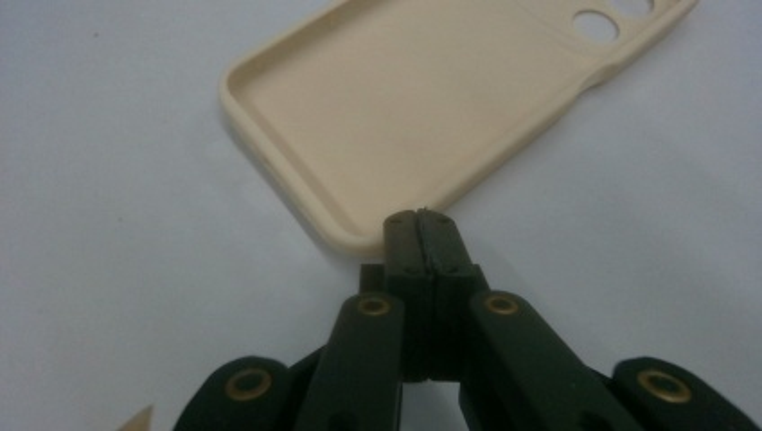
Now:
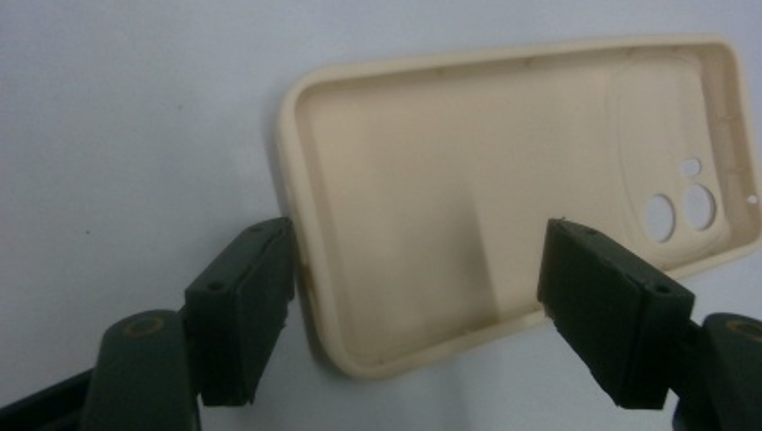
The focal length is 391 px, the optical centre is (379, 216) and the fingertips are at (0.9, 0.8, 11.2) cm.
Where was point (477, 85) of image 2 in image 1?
[370, 22]
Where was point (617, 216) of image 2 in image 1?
[549, 43]
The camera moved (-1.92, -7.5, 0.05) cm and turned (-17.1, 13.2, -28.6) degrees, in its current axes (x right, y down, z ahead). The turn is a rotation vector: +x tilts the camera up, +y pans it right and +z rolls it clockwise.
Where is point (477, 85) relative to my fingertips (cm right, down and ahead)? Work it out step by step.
Same point in image 1: (370, 22)
Lens distortion: small
Corrected for the turn = (370, 22) rotated by (17.1, -13.2, 28.6) degrees = (420, -149)
Disparity in y = -149 - 85 = -234 px
Pixels from centre = -149 - 216 = -365 px
Depth = (focal length × move down - pixels from centre × move ahead) / disparity = (391 × (-7.5) - (-365) × 0.05) / (-234) = (-2932.5 - (-18.25)) / (-234) = -2914.25 / (-234) = 12.5 cm
Right of the camera = (x - centre x) × depth / focal length = (477 - 379) × 12.5 / 391 = 3.1 cm
Down from the camera = (y - centre y) × depth / focal length = (85 - 216) × 12.5 / 391 = -4.2 cm
From the fingertips = (right, down, depth) - fingertips = (3.1, -4.2, 12.5) - (0.9, 0.8, 11.2) = (2.2, -5.0, 1.3) cm
Between the fingers? no
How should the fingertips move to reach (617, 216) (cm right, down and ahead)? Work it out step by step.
Same point in image 1: (549, 43)
Lens distortion: small
Corrected for the turn = (549, 43) rotated by (17.1, -13.2, 28.6) degrees = (562, 5)
Disparity in y = 5 - 216 = -211 px
Pixels from centre = 5 - 216 = -211 px
Depth = (focal length × move down - pixels from centre × move ahead) / disparity = (391 × (-7.5) - (-211) × 0.05) / (-211) = (-2932.5 - (-10.55)) / (-211) = -2921.95 / (-211) = 13.8 cm
Right of the camera = (x - centre x) × depth / focal length = (617 - 379) × 13.8 / 391 = 8.4 cm
Down from the camera = (y - centre y) × depth / focal length = (216 - 216) × 13.8 / 391 = 0.0 cm
From the fingertips = (right, down, depth) - fingertips = (8.4, 0.0, 13.8) - (0.9, 0.8, 11.2) = (7.5, -0.8, 2.6) cm
Between the fingers? no
